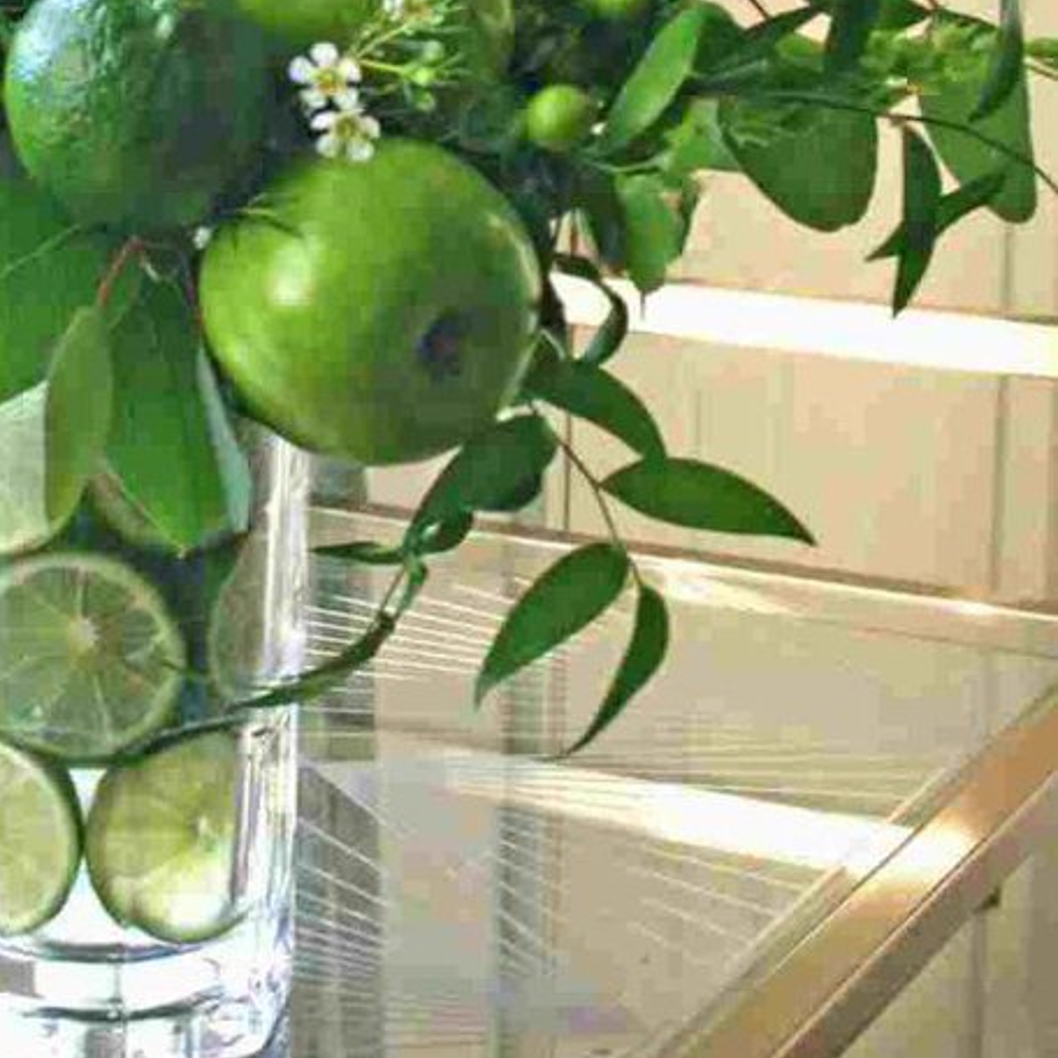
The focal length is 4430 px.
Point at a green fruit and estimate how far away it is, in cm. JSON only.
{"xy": [374, 302], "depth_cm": 94.1}
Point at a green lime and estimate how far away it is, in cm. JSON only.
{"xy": [138, 91], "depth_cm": 93.8}
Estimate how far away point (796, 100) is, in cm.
99.7
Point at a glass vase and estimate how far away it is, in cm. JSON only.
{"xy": [22, 738], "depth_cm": 105.9}
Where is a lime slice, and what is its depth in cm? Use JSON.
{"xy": [73, 655], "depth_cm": 105.1}
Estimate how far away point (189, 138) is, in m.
0.945
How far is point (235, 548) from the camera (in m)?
1.060
